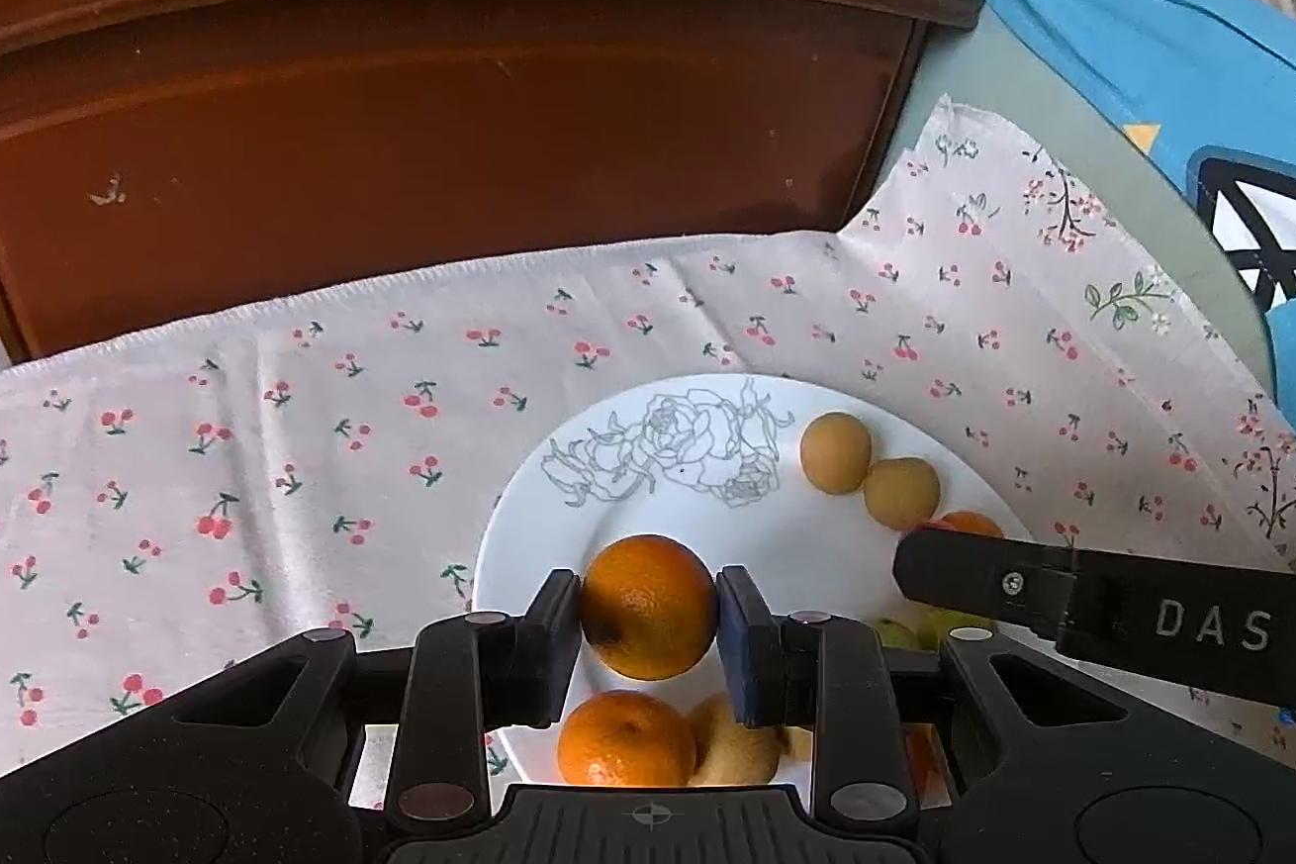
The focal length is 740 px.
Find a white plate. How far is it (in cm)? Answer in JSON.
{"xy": [545, 505], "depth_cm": 22.9}
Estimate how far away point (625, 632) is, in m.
0.139
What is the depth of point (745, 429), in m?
0.274
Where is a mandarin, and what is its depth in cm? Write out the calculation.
Location: (647, 604)
Endpoints: (648, 534), (648, 681)
Span in pixels = 681 - 534 = 147 px
True span: about 3.0 cm
Depth = focal length * true span / span in pixels = 740 * 3.0 / 147 = 15.1 cm
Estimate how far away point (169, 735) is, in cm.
6.2
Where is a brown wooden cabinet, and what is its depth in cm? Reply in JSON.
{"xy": [416, 119], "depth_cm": 25.6}
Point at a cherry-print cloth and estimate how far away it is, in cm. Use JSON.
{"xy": [256, 417], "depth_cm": 24.2}
